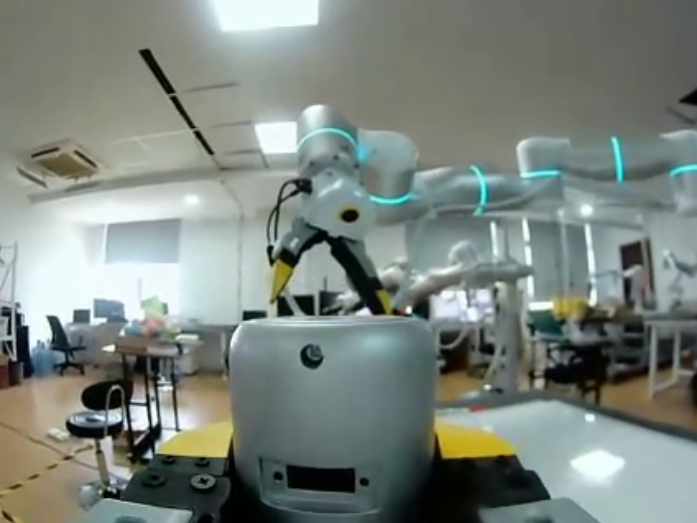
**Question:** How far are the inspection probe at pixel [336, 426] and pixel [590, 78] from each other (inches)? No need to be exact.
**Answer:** 122

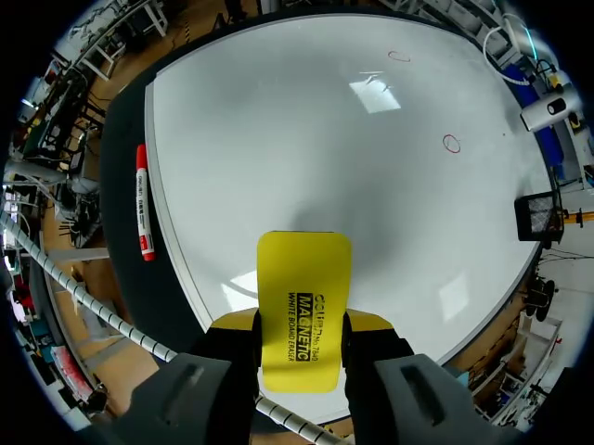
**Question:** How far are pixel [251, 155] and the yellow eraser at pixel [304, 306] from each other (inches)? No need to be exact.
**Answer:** 6

